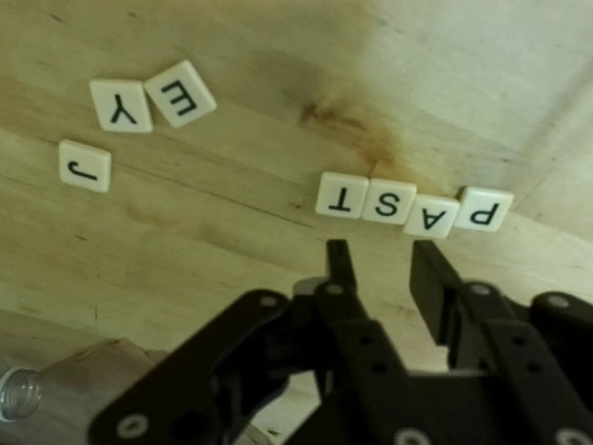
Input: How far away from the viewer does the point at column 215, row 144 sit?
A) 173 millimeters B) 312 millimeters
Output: A
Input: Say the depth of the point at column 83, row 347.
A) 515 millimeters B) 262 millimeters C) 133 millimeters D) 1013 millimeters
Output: B
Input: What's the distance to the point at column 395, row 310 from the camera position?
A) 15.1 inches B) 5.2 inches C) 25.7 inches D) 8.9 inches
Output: D
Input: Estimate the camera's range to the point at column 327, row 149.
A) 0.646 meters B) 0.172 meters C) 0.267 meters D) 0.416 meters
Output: B
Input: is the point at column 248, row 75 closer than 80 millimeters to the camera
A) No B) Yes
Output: A
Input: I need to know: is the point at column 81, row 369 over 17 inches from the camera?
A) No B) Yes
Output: A
